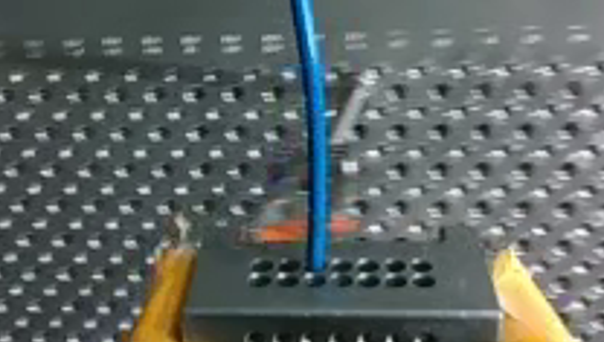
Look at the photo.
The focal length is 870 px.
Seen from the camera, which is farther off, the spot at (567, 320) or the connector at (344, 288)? the spot at (567, 320)
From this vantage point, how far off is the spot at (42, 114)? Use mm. 447 mm
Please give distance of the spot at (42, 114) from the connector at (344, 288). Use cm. 36.2 cm
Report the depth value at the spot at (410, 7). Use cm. 39.6 cm
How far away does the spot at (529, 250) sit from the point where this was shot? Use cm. 42.8 cm
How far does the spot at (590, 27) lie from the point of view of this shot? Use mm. 386 mm
